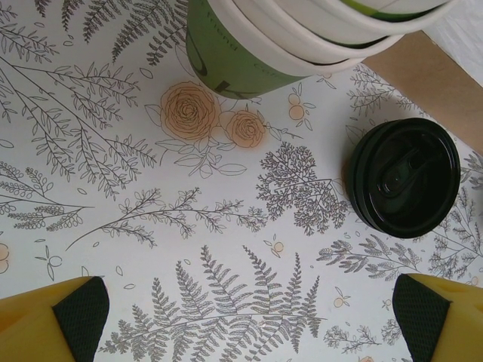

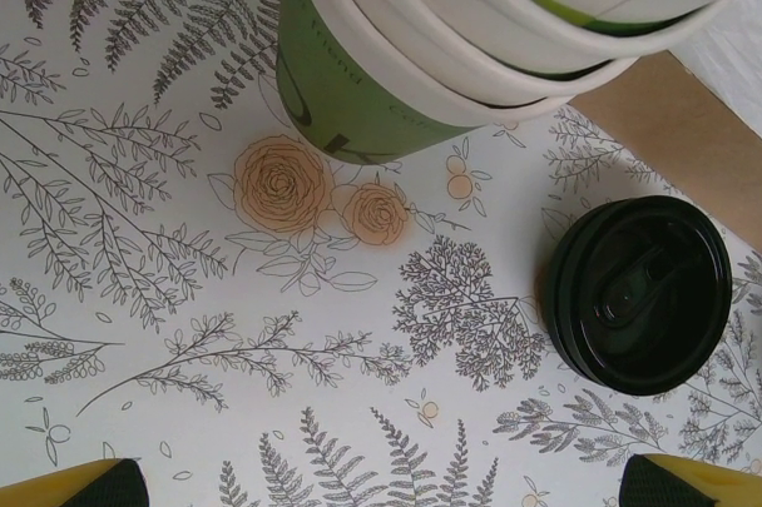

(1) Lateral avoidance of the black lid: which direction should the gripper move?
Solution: Left
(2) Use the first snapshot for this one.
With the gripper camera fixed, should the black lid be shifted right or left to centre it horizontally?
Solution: Left
